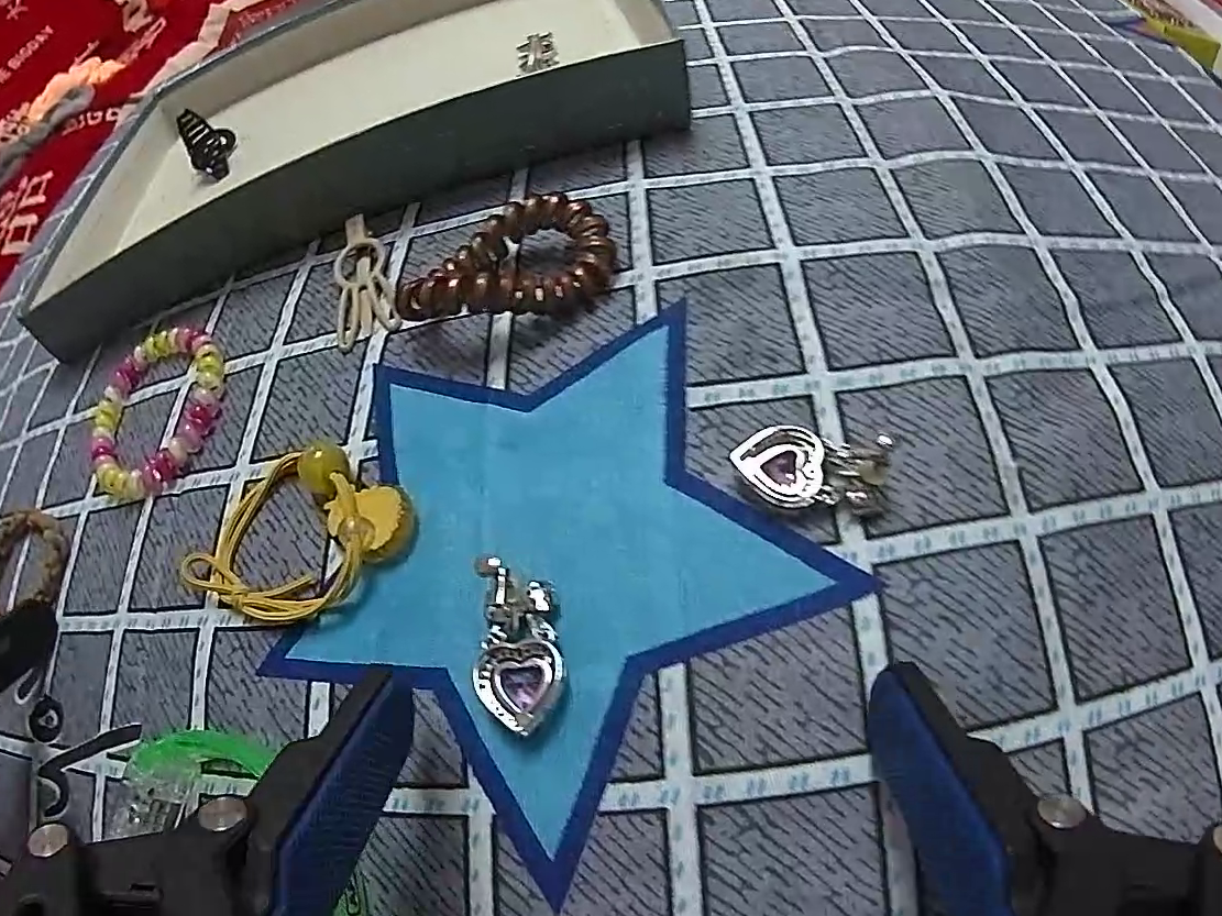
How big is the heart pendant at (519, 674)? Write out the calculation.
Real size: about 1.8 cm
Endpoints: (492, 714), (545, 639)
Size in the image = sqrt((545 - 492)^2 + (714 - 639)^2) = 92 px
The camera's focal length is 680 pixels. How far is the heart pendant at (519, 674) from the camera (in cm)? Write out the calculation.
Distance = focal length * real size / size in the image = 680 * 1.8 / 92 = 13.3 cm
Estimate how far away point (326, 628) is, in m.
0.143
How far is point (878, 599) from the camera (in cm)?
12.9
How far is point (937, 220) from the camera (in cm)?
17.5
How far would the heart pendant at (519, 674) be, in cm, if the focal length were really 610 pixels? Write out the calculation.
Distance = focal length * real size / size in the image = 610 * 1.8 / 92 = 11.9 cm
